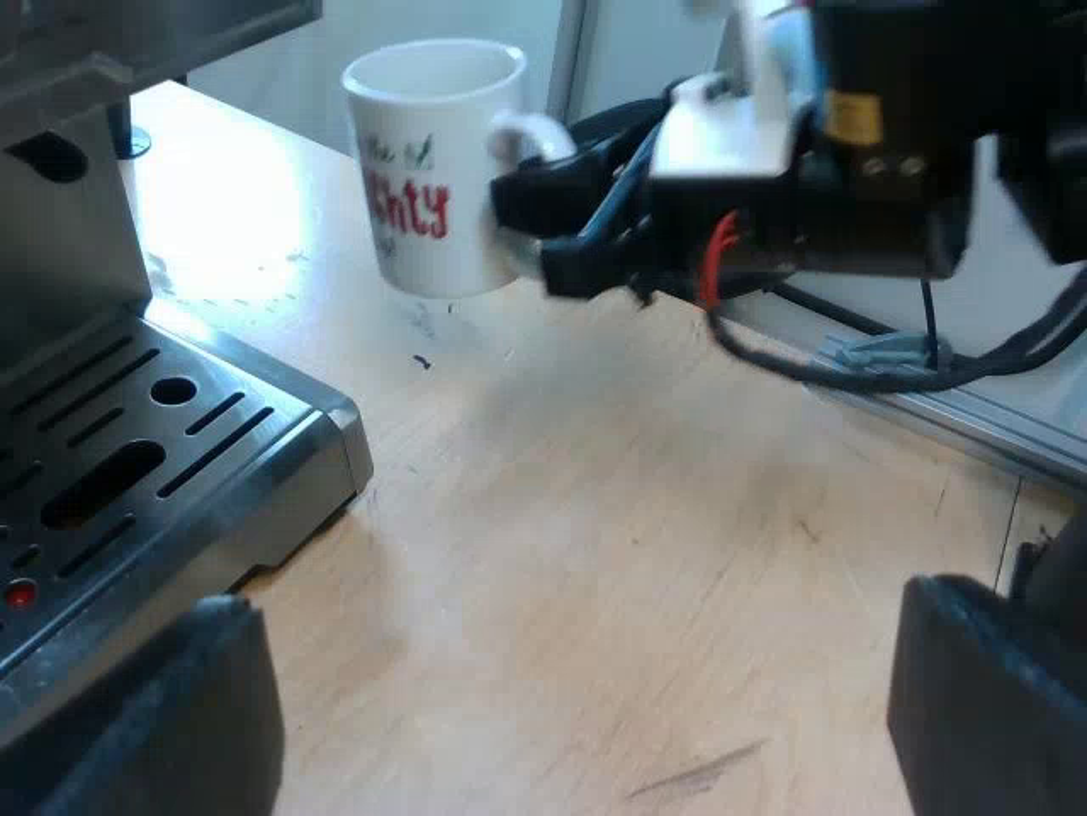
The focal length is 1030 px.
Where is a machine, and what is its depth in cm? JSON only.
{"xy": [68, 221], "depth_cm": 43.1}
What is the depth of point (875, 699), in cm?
45.7
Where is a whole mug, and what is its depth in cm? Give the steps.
Pixel: (435, 170)
Edge pixels: (442, 40), (494, 288)
Span in pixels = sqrt((494 - 442)^2 + (288 - 40)^2) = 253 px
Physical span ≈ 11.7 cm
Depth = focal length * physical span / span in pixels = 1030 * 11.7 / 253 = 47.6 cm
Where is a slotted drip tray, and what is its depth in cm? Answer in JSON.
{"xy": [189, 441], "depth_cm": 42.8}
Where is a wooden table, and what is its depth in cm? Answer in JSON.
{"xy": [644, 561], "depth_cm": 49.5}
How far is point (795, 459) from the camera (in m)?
0.569
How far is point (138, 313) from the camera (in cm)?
48.3
